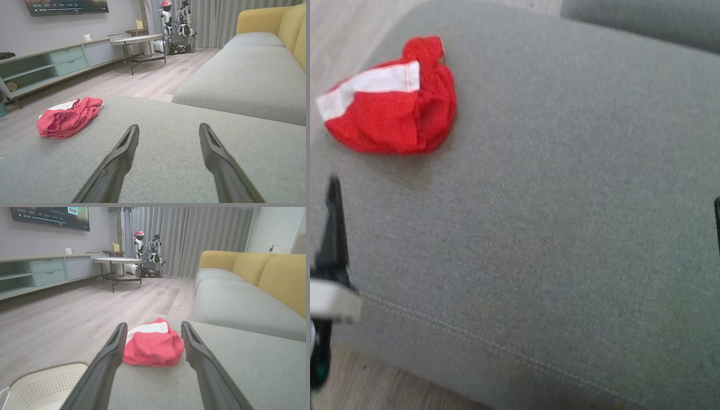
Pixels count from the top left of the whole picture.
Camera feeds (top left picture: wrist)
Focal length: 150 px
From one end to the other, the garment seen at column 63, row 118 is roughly 20.2 centimeters.
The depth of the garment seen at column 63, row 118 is 38.8 centimeters.
